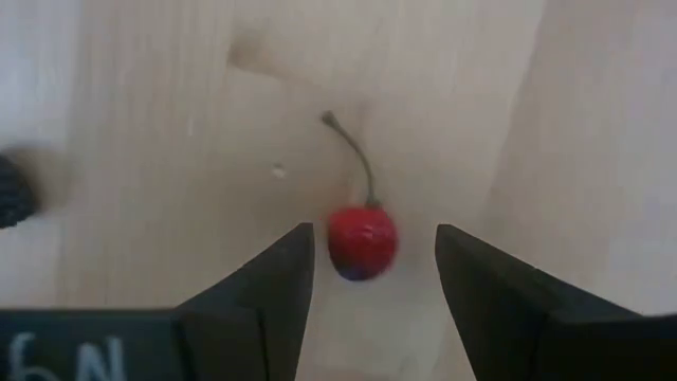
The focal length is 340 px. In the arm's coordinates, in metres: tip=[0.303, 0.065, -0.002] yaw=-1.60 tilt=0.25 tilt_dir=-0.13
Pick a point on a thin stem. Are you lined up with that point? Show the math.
Thin stem: pixel (368, 177)
Where the gripper would land: (371, 247)
Error right in the picture ≈ -0.001 m
Error up in the picture ≈ 0.021 m
Picture right, in the arm's axes = (cos(yaw), sin(yaw)) = (cos(-1.60), sin(-1.60)) = (-0.029, -1.000)
Picture up, in the arm's axes = (-sin(yaw), cos(yaw)) = (1.000, -0.029)
Move = error right · picture right + error up · picture up = -0.001 · (-0.029, -1.000) + 0.021 · (1.000, -0.029) = (0.021, 0.000) m
New position = tip + move = (0.303, 0.065) + (0.021, 0.000) = (0.324, 0.065) m
Distance to move = √(0.021² + 0.000²) = 0.021 m
Lined up (within 0.02 m)? 0.021 ≥ 0.02, so no
